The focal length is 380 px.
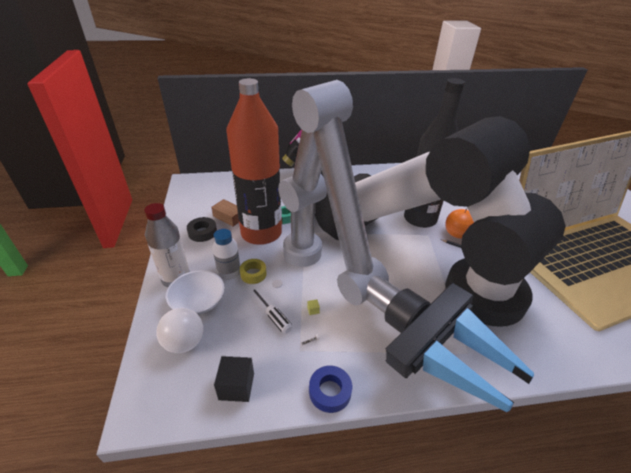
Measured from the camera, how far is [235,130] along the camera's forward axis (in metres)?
0.629

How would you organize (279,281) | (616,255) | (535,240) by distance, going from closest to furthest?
1. (535,240)
2. (279,281)
3. (616,255)

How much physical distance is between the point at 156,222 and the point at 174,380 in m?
0.241

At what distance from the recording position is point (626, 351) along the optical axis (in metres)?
0.608

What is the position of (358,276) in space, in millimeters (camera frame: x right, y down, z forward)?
(66, 62, 588)

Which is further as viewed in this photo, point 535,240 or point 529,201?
point 529,201

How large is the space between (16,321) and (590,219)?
185.2 cm

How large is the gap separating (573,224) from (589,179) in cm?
10.2

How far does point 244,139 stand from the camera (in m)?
0.626

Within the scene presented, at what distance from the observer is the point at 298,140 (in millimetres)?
897

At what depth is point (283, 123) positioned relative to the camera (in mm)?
1058

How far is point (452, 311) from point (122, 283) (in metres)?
1.442

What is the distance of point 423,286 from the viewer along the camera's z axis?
0.702m

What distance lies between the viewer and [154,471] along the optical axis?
105.8cm

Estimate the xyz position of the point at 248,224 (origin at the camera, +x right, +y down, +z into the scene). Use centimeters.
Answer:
(-13.2, -2.4, 74.8)

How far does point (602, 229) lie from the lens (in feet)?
2.708

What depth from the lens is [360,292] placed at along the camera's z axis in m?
0.581

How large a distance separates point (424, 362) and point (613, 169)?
627 millimetres

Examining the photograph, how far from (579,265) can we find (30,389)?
5.161 feet

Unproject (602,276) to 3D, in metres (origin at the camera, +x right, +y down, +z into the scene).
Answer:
(0.540, 0.075, 0.718)

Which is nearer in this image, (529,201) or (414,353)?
(414,353)

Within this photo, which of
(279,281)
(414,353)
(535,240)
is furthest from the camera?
(279,281)

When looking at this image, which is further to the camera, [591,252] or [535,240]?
[591,252]
